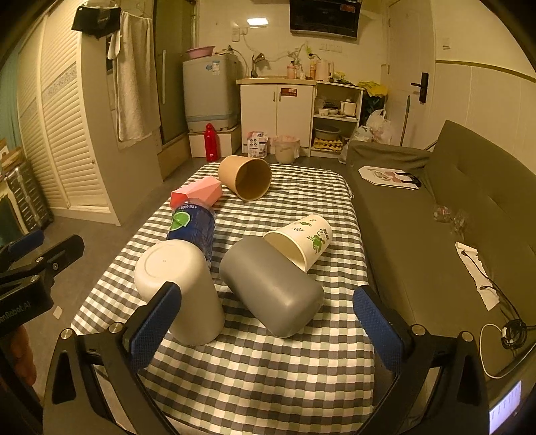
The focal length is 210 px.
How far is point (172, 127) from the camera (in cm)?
167.0
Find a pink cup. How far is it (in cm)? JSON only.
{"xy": [197, 192], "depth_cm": 33.9}
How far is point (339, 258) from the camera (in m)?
0.29
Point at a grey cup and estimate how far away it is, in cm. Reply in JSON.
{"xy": [271, 288], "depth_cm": 18.6}
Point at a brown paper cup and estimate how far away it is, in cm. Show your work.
Pixel: (246, 177)
Opposite edges: (241, 199), (247, 156)
Apparent size = sqrt((247 - 241)**2 + (199 - 156)**2) = 43 px
Real size ~ 8.7 cm
Distance from the camera = focal length * real size / apparent size = 210 * 8.7 / 43 = 42.5 cm
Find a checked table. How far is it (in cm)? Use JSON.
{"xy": [268, 368], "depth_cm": 17.2}
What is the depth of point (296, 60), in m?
1.72
